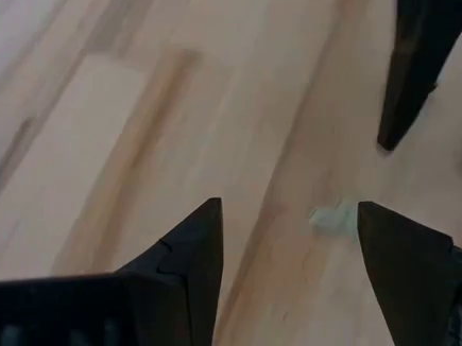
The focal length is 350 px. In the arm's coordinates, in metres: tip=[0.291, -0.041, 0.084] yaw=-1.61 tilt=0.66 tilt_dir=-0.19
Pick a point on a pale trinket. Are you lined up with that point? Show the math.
Pale trinket: at (331, 219)
Going straight down, the gripper lands at: (276, 239)
Offset right in the picture ≈ 0.032 m
Offset up in the picture ≈ 0.012 m
Picture right, in the arm's axes = (cos(yaw), sin(yaw)) = (cos(-1.61), sin(-1.61)) = (-0.039, -0.999)
Picture up, in the arm's axes = (-sin(yaw), cos(yaw)) = (0.999, -0.039)
Move = offset right · picture right + offset up · picture up = 0.032 · (-0.039, -0.999) + 0.012 · (0.999, -0.039) = (0.011, -0.032) m
Target = tip + move = (0.291, -0.041) + (0.011, -0.032) = (0.302, -0.073) m
Length of the move = √(0.011² + (-0.032)²) = 0.034 m
Lined up (within 0.02 m)? 0.034 ≥ 0.02, so no
